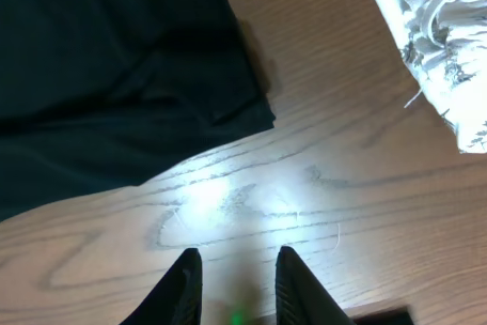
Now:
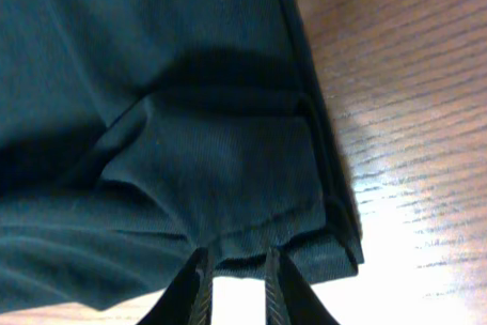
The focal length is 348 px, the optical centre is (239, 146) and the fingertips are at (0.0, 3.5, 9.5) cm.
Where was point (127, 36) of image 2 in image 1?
[139, 19]
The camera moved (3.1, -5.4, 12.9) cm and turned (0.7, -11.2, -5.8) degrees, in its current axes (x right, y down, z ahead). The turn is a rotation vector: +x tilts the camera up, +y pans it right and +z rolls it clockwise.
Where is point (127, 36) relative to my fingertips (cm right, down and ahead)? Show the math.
In image 1: (139, 19)
Lens distortion: small
With the camera's turn undone = (139, 19) rotated by (-0.7, 11.2, 5.8) degrees = (222, 22)
Shift in x = 222 - 127 = 95 px
Pixels from centre = 222 - 239 = -17 px
Depth = (focal length · move right - pixels from centre · move ahead) / shift = (348 · 3.1 - (-17) · 12.9) / 95 = (1078.8 - (-219.3)) / 95 = 1298.1 / 95 = 13.7 cm
Right of the camera = (x - centre x) · depth / focal length = (127 - 239) · 13.7 / 348 = -4.4 cm
Down from the camera = (y - centre y) · depth / focal length = (36 - 146) · 13.7 / 348 = -4.3 cm
From the fingertips = (right, down, depth) - fingertips = (-4.4, -4.3, 13.7) - (0.0, 3.5, 9.5) = (-4.4, -7.8, 4.2) cm
Is that point where the fingertips would close? no
